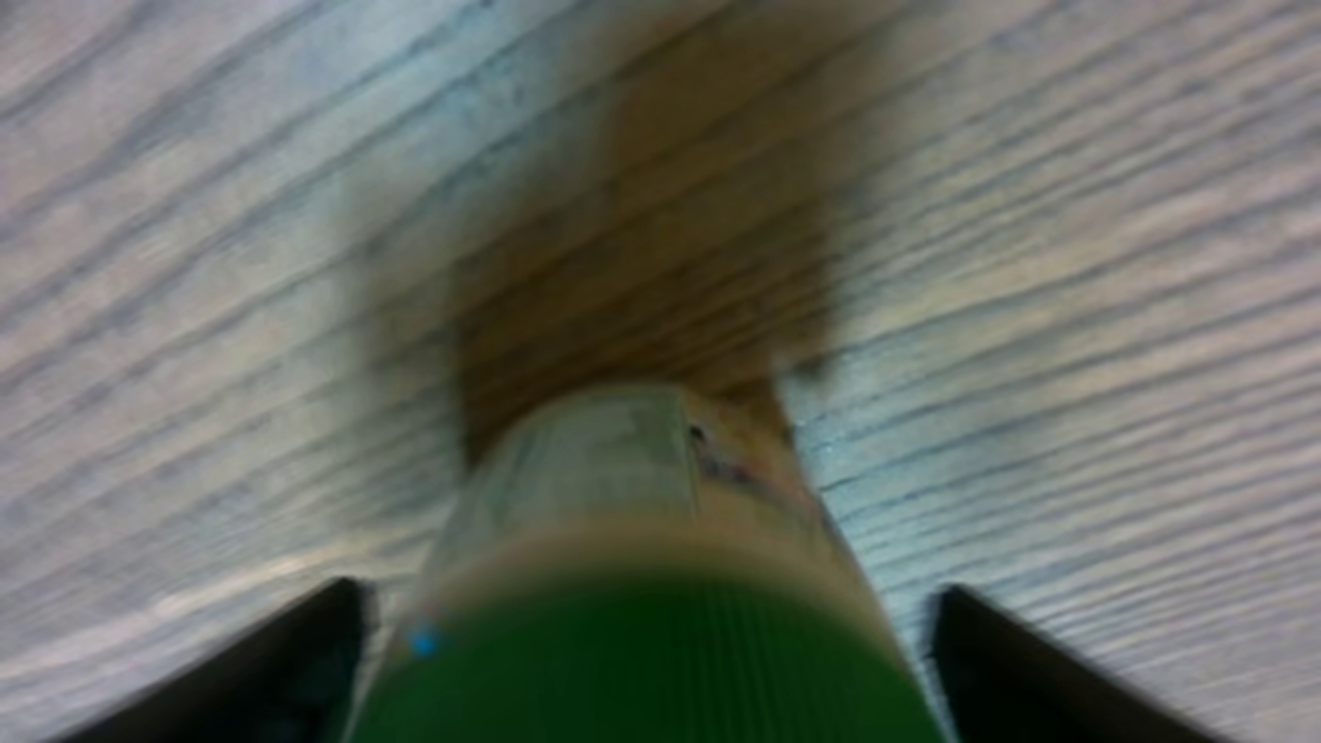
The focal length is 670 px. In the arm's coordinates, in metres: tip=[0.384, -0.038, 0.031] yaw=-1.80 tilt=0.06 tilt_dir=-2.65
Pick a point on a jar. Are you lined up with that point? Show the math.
Jar: at (642, 558)
Spot straight below the gripper: (647, 469)
Gap right in the image ~ -0.001 m
Gap up in the image ~ 0.023 m (as if seen from straight overhead; perspective puts the point's pixel below the landing spot)
Image right, in the arm's axes = (cos(yaw), sin(yaw)) = (cos(-1.80), sin(-1.80)) = (-0.227, -0.974)
Image up, in the arm's axes = (-sin(yaw), cos(yaw)) = (0.974, -0.227)
Move = gap right * image right + gap up * image up = -0.001 * (-0.227, -0.974) + 0.023 * (0.974, -0.227) = (0.023, -0.004) m
Goal = tip + move = (0.384, -0.038) + (0.023, -0.004) = (0.407, -0.042) m
Length of the move = sqrt(0.023**2 + (-0.004)**2) = 0.023 m
Lined up (within 0.02 m)? 0.023 >= 0.02, so no
